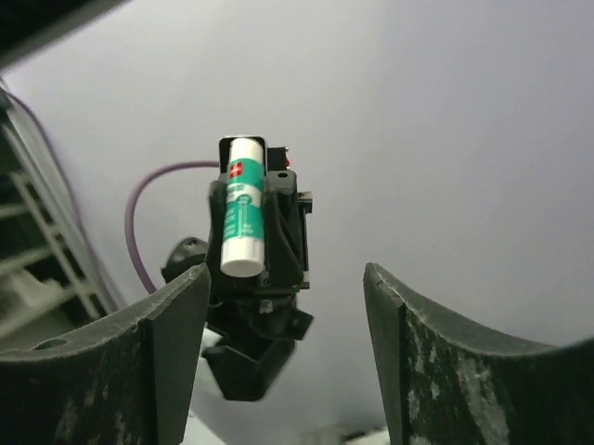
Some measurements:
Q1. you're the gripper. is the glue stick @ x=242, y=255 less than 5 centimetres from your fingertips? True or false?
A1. True.

